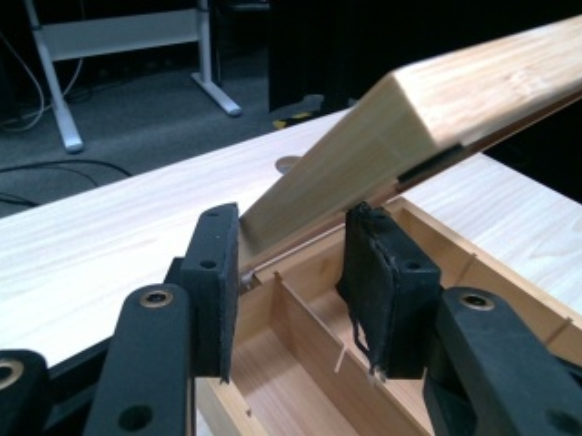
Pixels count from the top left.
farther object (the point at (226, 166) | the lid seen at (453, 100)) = The point at (226, 166).
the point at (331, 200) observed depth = 0.083 metres.
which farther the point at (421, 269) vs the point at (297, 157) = The point at (297, 157).
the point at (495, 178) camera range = 0.535 metres.
